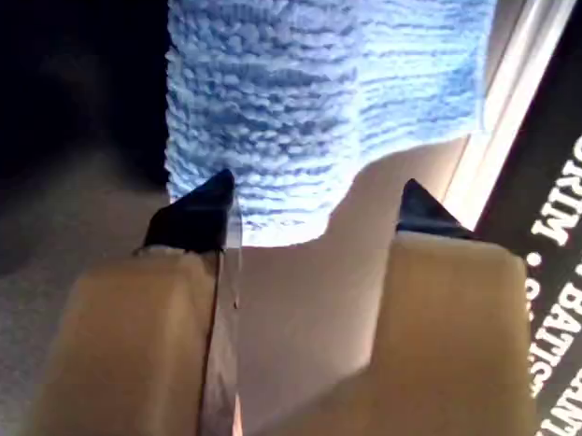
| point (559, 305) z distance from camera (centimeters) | 40.8 |
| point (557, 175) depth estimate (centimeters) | 38.0 |
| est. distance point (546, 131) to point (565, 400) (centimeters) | 25.3 |
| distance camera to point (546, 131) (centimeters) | 37.4 |
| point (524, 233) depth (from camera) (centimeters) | 40.8 |
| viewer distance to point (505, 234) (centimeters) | 41.8 |
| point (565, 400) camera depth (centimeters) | 42.8 |
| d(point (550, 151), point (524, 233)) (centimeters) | 7.4 |
